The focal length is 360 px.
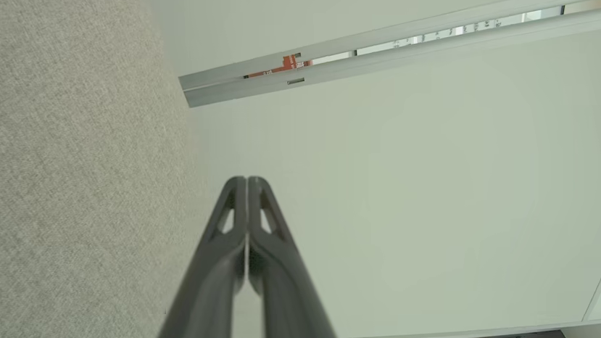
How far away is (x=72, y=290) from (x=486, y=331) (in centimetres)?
134.4

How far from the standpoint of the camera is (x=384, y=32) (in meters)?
0.70

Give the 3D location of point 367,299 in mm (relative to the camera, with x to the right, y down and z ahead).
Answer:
(208, 411, 1160)

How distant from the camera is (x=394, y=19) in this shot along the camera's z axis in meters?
0.69

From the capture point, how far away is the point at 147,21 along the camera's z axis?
328mm

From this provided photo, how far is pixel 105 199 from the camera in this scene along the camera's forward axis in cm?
21.5

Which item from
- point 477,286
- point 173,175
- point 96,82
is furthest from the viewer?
point 477,286

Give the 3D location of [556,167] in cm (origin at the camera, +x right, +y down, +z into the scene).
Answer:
(57.4, -0.3, 89.7)

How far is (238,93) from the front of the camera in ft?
2.47

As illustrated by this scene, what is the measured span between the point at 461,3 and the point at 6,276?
30.25 inches

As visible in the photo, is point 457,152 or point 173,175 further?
point 457,152

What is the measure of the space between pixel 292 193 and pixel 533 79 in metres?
0.55

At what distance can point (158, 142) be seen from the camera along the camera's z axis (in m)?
0.30

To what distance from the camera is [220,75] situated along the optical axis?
0.73 metres

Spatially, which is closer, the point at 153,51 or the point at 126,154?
the point at 126,154

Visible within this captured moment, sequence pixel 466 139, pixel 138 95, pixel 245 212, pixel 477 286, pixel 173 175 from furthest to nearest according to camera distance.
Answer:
1. pixel 477 286
2. pixel 466 139
3. pixel 173 175
4. pixel 138 95
5. pixel 245 212

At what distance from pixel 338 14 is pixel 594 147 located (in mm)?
645

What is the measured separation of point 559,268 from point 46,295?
1281mm

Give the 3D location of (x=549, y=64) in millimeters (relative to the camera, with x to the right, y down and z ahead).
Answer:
(476, -203, 757)

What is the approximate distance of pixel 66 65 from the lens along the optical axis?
7.73 inches

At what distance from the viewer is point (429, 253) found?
1.04m

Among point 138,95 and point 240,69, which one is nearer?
point 138,95

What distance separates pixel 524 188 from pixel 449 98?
328 millimetres
